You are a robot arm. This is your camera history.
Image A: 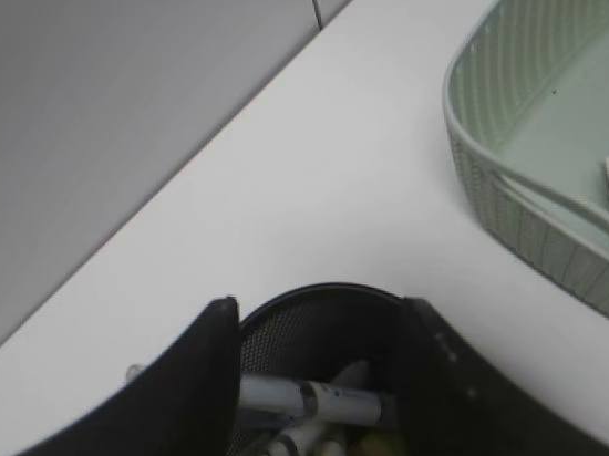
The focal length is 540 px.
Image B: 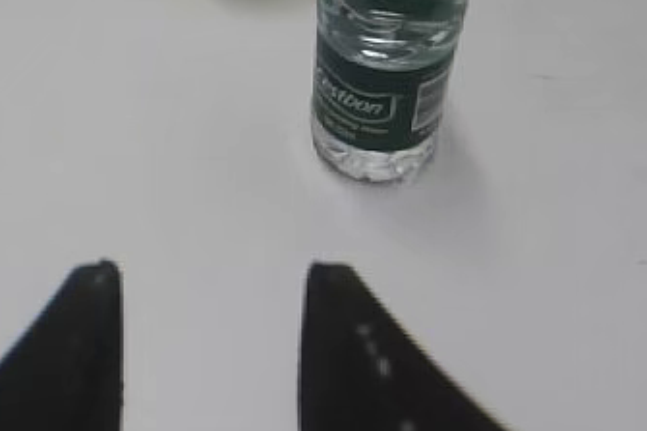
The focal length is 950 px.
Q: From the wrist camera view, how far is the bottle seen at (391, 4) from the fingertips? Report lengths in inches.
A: 10.1
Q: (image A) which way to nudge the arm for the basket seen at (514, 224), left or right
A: right
